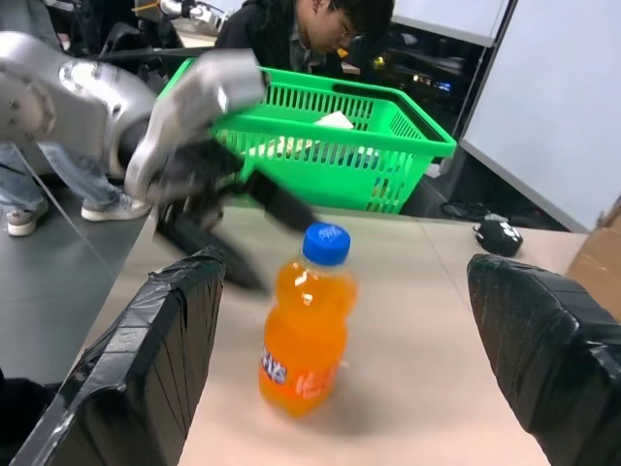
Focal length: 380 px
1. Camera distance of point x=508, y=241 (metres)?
0.496 m
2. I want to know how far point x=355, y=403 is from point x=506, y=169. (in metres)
0.850 m
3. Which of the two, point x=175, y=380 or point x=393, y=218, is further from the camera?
Point x=393, y=218
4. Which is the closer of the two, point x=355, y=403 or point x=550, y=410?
Point x=550, y=410
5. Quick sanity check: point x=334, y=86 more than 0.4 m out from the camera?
Yes
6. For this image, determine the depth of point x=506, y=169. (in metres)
0.952 m
